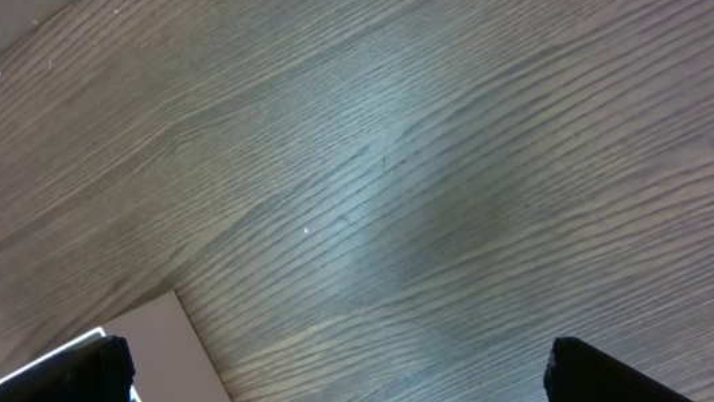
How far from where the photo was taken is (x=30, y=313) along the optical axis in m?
0.425

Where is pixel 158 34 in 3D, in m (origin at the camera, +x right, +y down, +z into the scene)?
(-0.183, -0.153, 0.391)

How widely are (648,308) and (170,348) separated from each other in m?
0.389

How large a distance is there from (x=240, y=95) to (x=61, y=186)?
0.205 m

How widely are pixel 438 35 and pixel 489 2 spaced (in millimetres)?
47

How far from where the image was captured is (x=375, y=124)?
14.65 inches

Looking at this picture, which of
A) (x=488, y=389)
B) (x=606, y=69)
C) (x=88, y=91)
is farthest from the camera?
(x=88, y=91)

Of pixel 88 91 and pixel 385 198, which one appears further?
pixel 88 91

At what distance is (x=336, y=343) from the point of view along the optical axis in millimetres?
388

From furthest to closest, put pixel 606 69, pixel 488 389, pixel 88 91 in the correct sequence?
pixel 88 91 → pixel 488 389 → pixel 606 69

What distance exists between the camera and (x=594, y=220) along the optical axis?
0.356m

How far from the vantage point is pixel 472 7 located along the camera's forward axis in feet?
1.171

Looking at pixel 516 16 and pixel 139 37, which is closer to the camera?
pixel 516 16

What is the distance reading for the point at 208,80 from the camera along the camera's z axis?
38.7 centimetres

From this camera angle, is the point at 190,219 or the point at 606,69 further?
the point at 190,219

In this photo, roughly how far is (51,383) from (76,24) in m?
0.443

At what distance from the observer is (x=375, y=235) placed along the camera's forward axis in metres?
0.378

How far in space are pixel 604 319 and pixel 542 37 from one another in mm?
230

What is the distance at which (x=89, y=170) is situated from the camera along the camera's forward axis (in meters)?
0.407

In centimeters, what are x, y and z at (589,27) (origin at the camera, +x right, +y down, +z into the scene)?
(18.0, -13.5, 34.7)

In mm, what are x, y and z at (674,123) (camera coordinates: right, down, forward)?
(242, -59, 344)

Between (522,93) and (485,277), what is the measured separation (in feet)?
0.497

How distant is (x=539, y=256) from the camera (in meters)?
0.363
